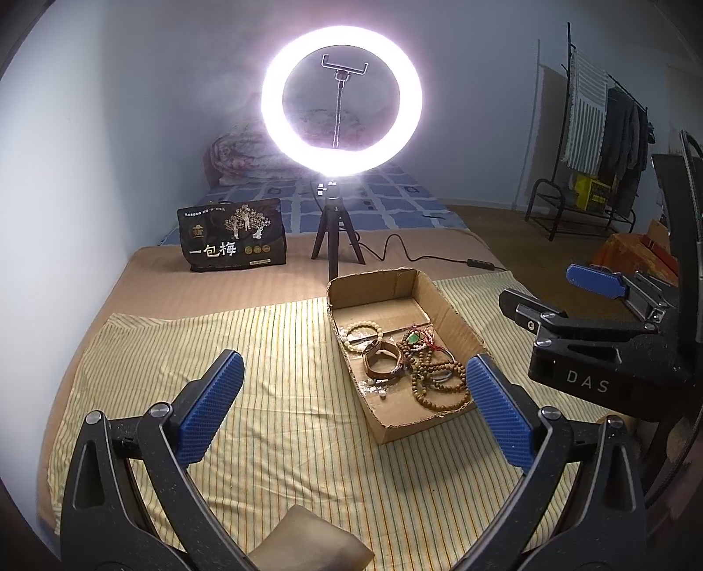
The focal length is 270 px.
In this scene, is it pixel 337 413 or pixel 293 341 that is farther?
pixel 293 341

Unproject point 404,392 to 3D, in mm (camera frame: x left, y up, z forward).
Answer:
(-67, -148, 324)

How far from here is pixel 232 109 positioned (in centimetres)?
116.7

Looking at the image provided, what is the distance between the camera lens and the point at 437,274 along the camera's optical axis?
1.837 feet

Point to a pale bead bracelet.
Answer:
(362, 336)

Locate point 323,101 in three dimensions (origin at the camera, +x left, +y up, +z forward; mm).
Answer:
(146, 895, 1168)

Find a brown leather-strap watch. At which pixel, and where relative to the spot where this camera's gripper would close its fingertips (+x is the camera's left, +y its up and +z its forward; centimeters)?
(382,363), offset (-4.3, -8.7, 23.6)

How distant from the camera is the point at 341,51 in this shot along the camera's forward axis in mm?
301

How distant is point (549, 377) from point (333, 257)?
1.430 ft

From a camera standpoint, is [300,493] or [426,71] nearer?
[300,493]

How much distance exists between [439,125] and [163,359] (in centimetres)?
185.8

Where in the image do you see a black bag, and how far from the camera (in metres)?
[231,234], 0.517 metres

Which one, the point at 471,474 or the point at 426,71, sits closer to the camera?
the point at 471,474

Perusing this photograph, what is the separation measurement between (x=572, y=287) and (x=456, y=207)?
1.020 m

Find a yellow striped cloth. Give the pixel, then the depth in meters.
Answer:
(272, 360), 0.366 meters

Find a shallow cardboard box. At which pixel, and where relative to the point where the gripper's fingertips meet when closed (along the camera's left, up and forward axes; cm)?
(443, 303), offset (-14.1, -0.6, 26.9)

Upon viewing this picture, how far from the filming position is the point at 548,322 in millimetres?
101

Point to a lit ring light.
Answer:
(341, 95)

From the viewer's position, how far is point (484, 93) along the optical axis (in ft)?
4.525

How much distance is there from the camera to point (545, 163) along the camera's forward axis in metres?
1.680

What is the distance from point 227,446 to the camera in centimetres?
25.4

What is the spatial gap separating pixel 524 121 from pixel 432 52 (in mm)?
872

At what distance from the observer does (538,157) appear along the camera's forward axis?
1.650 meters
